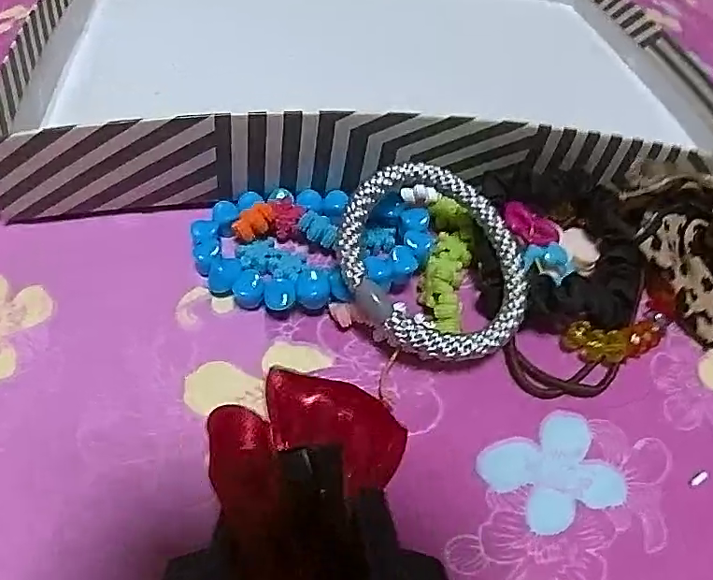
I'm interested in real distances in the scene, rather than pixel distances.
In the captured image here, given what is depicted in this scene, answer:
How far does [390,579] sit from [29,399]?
10.9 cm

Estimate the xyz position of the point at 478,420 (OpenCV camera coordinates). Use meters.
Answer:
(0.034, 0.035, 0.151)

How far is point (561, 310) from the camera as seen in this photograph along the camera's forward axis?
16.0cm

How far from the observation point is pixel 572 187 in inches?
7.47

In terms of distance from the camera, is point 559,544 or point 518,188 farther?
point 518,188

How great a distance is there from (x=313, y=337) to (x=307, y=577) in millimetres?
76

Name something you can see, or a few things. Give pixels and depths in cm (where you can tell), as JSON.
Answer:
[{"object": "striped cardboard box", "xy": [121, 159], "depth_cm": 16.1}, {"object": "silver rope bangle", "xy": [434, 262]}, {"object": "glossy red satin bow", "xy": [307, 421], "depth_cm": 11.0}]

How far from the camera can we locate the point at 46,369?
5.56 inches

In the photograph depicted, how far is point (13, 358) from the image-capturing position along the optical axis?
0.142 metres

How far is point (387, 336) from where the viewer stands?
15.0 cm

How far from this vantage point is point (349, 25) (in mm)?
282

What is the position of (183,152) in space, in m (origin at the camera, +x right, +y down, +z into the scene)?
(-0.051, -0.042, 0.164)

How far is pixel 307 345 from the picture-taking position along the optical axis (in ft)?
0.519

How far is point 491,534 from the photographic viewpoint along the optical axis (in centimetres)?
13.1

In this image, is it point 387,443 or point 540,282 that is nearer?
point 387,443

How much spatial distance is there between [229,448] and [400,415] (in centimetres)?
5.8

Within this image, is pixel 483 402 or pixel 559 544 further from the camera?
pixel 483 402

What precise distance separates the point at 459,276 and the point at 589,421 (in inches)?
2.31
